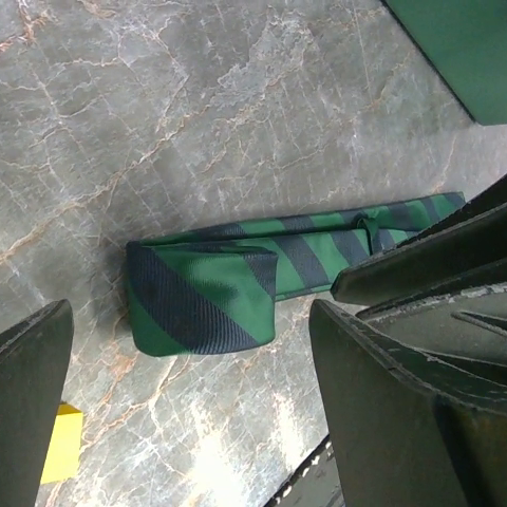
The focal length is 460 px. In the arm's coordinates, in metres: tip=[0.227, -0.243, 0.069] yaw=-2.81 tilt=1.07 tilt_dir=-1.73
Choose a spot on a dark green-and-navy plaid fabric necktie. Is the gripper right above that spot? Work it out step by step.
Dark green-and-navy plaid fabric necktie: at (212, 274)
Where the gripper would land: (96, 299)
Gap right in the picture ≈ 0.024 m
Gap up in the picture ≈ 0.012 m
Picture right, in the arm's axes = (cos(yaw), sin(yaw)) = (cos(-2.81), sin(-2.81)) = (-0.946, -0.326)
Picture up, in the arm's axes = (-sin(yaw), cos(yaw)) = (0.326, -0.946)
Move = gap right × picture right + gap up × picture up = 0.024 × (-0.946, -0.326) + 0.012 × (0.326, -0.946) = (-0.019, -0.019) m
New position = tip + move = (0.227, -0.243) + (-0.019, -0.019) = (0.208, -0.262) m
Distance to move = √((-0.019)² + (-0.019)²) = 0.027 m
Lined up (within 0.02 m)? 0.027 ≥ 0.02, so no
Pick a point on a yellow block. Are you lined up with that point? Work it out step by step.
Yellow block: at (59, 469)
Where the gripper would land: (96, 299)
Gap right in the picture ≈ -0.022 m
Gap up in the picture ≈ -0.062 m
Picture right, in the arm's axes = (cos(yaw), sin(yaw)) = (cos(-2.81), sin(-2.81)) = (-0.946, -0.326)
Picture up, in the arm's axes = (-sin(yaw), cos(yaw)) = (0.326, -0.946)
Move = gap right × picture right + gap up × picture up = -0.022 × (-0.946, -0.326) + (-0.062) × (0.326, -0.946) = (0.001, 0.066) m
New position = tip + move = (0.227, -0.243) + (0.001, 0.066) = (0.228, -0.177) m
Distance to move = √(0.001² + 0.066²) = 0.066 m
Lined up (within 0.02 m)? 0.066 ≥ 0.02, so no
